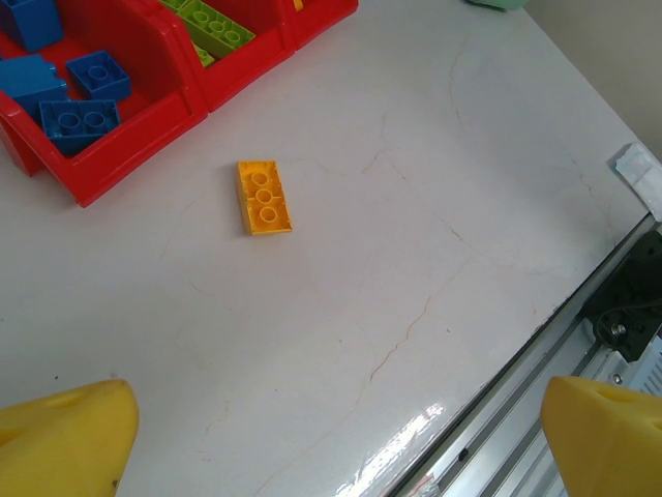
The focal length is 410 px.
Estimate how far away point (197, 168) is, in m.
0.33
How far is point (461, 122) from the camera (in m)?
0.47
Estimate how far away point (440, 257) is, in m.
0.38
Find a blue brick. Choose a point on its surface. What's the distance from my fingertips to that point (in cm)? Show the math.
Where the fingertips would meet: at (338, 399), depth ≈ 9.4 cm
Blue brick: at (99, 78), depth ≈ 30.9 cm
Forward = object depth − fingertip depth = 30.9 − 9.4 = 21.5 cm
Right of the fingertips ≈ -17.9 cm
Down from the fingertips ≈ -16.5 cm
Total distance = √(forward² + right² + down²) = √(21.5² + (-17.9)² + (-16.5)²) = 32.5 cm
